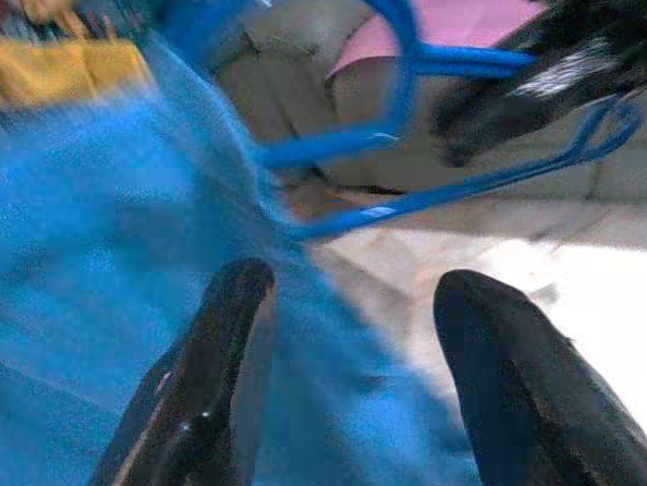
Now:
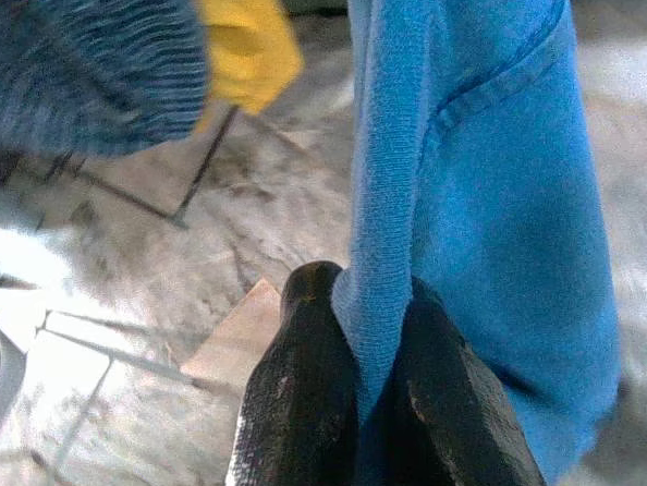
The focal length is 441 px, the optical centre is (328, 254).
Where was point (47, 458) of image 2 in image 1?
out of view
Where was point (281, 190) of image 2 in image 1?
hidden
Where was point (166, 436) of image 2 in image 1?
out of view
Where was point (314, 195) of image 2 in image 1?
hidden
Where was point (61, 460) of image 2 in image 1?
out of view
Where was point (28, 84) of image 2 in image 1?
out of view
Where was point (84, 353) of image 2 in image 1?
out of view
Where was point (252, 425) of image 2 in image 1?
on the gripper
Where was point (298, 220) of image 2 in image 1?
hidden
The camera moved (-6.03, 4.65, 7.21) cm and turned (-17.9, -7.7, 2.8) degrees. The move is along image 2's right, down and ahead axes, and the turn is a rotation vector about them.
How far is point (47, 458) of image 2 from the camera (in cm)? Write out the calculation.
In image 1: out of view, so can't triangulate
Depth ≈ 109.7 cm
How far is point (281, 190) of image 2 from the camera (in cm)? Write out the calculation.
In image 1: hidden, so can't triangulate
Depth ≈ 108.0 cm
